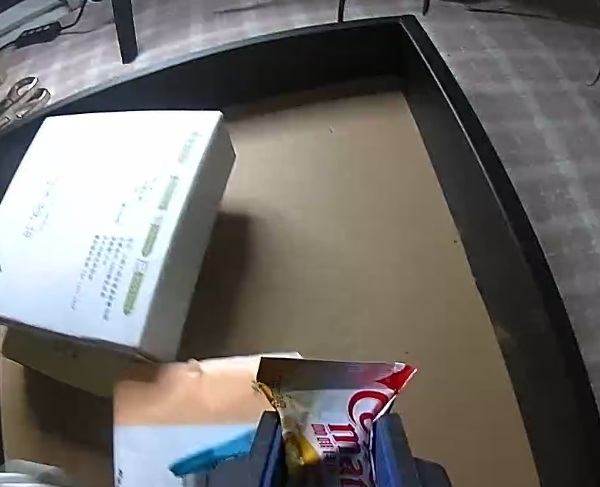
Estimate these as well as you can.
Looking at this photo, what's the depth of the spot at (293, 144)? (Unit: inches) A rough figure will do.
10 inches from the camera.
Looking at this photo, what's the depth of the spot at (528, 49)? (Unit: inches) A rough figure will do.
12 inches from the camera.
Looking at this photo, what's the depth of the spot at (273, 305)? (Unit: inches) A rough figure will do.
8 inches from the camera.
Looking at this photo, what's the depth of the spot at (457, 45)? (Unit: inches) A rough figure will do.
12 inches from the camera.
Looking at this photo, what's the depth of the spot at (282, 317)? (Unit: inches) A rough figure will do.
8 inches from the camera.
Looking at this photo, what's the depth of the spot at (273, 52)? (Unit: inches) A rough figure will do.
10 inches from the camera.
